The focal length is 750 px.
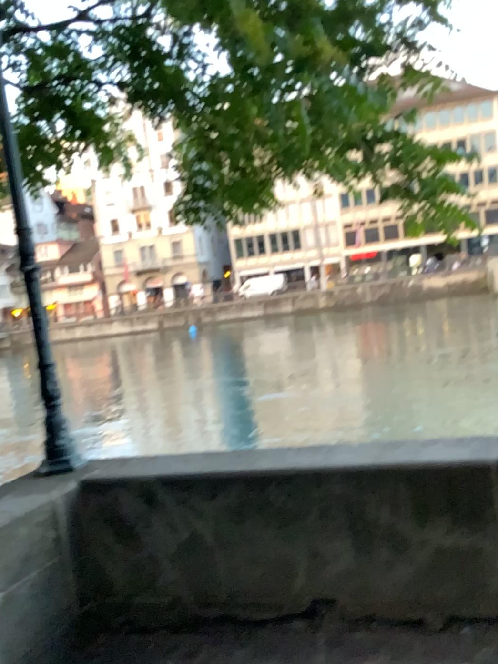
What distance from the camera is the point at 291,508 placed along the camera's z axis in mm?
3367

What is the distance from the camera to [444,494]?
10.2ft

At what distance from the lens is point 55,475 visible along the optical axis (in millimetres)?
3682

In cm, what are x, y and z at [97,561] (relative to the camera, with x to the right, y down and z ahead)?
(-73, 112, 366)

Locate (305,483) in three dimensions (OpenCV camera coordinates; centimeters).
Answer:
(25, 67, 332)

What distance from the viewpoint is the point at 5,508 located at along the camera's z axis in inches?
124

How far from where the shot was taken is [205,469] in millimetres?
3571

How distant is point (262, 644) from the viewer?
3272mm

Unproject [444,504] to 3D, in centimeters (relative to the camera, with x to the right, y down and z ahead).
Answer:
(82, 73, 312)

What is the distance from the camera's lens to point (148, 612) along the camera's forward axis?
362 cm

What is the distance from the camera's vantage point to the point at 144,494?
361cm

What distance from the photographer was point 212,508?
351cm
